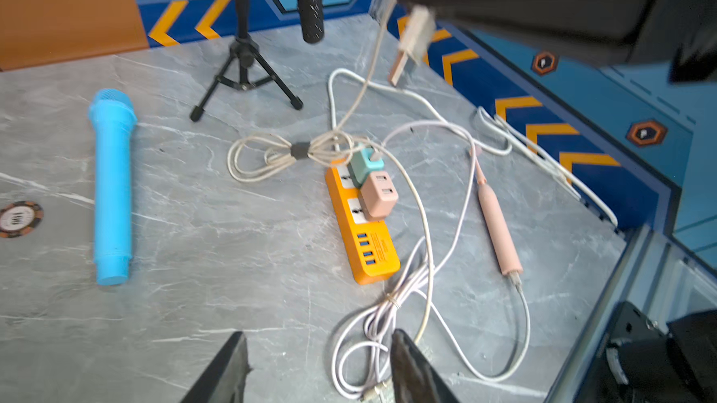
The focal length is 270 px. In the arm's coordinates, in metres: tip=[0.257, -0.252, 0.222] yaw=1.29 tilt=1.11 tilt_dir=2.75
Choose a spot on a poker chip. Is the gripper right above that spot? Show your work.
Poker chip: pixel (18, 219)
Spot straight below the gripper: (270, 381)
Offset right in the image ≈ -0.275 m
Offset up in the image ≈ 0.128 m
Image right, in the arm's axes = (cos(yaw), sin(yaw)) = (cos(1.29), sin(1.29)) = (0.277, 0.961)
Image up, in the arm's axes = (-sin(yaw), cos(yaw)) = (-0.961, 0.277)
Move = offset right * image right + offset up * image up = -0.275 * (0.277, 0.961) + 0.128 * (-0.961, 0.277) = (-0.199, -0.229) m
Goal = tip + move = (0.257, -0.252) + (-0.199, -0.229) = (0.058, -0.481) m
Distance to move = sqrt((-0.199)^2 + (-0.229)^2) = 0.303 m
Lined up (within 0.02 m)? 0.303 >= 0.02, so no
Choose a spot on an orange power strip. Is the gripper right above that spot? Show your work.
Orange power strip: pixel (376, 254)
Spot straight below the gripper: (270, 381)
Offset right in the image ≈ 0.108 m
Offset up in the image ≈ 0.116 m
Image right, in the arm's axes = (cos(yaw), sin(yaw)) = (cos(1.29), sin(1.29)) = (0.277, 0.961)
Image up, in the arm's axes = (-sin(yaw), cos(yaw)) = (-0.961, 0.277)
Move = offset right * image right + offset up * image up = 0.108 * (0.277, 0.961) + 0.116 * (-0.961, 0.277) = (-0.082, 0.136) m
Goal = tip + move = (0.257, -0.252) + (-0.082, 0.136) = (0.175, -0.116) m
Distance to move = sqrt((-0.082)^2 + 0.136^2) = 0.159 m
Lined up (within 0.02 m)? 0.159 >= 0.02, so no
